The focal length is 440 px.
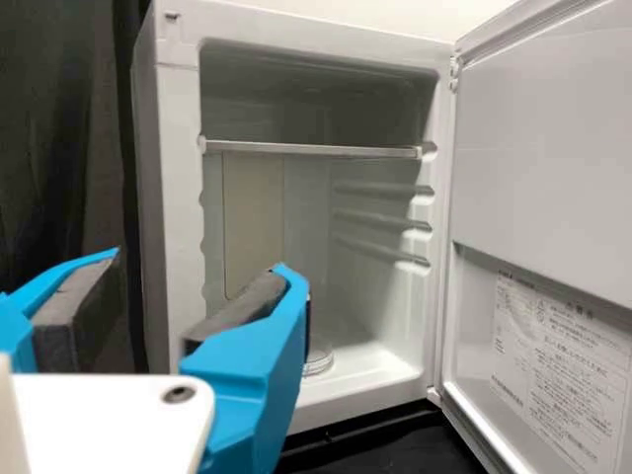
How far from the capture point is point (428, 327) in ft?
1.821

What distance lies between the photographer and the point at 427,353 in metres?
0.560

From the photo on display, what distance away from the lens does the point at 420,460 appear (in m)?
0.482

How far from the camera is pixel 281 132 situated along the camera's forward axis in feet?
2.229

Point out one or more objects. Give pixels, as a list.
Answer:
- door (543, 148)
- incubator (178, 207)

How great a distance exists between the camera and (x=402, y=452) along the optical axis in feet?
1.621
